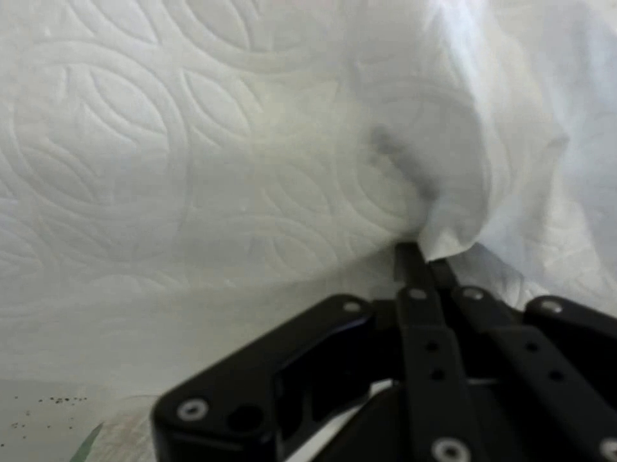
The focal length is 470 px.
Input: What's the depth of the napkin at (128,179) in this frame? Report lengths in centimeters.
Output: around 15.8 cm
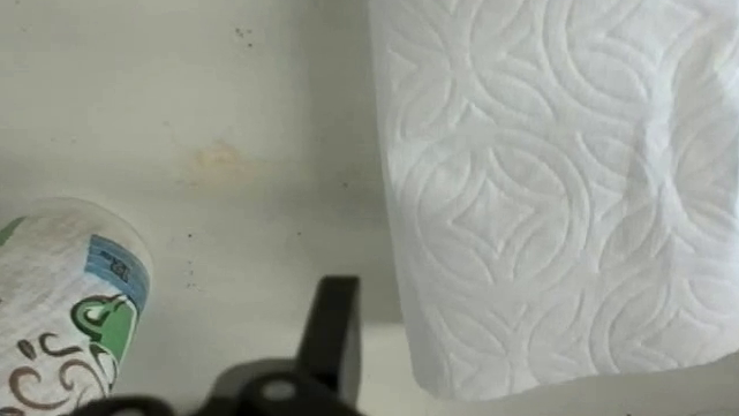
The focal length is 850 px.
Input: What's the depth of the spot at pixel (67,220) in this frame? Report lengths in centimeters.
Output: around 33.1 cm
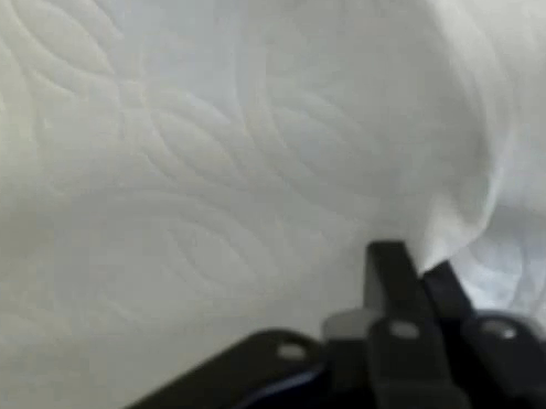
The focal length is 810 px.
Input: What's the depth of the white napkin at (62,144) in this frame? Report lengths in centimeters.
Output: around 18.1 cm
